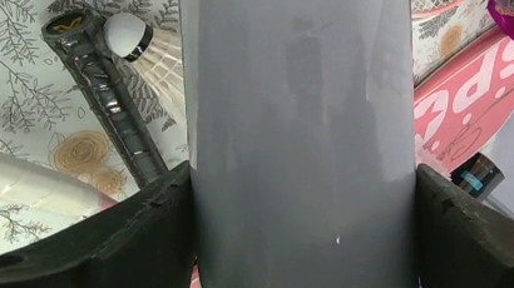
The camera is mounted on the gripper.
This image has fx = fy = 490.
Turning the picture a quarter turn clockwise, is the shuttlecock then above or below the black racket handle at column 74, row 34? Format: JSON Answer: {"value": "below"}
Which direction, right or left in the image, do you nudge the black racket handle to move it farther from the shuttlecock? Format: JSON Answer: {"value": "left"}
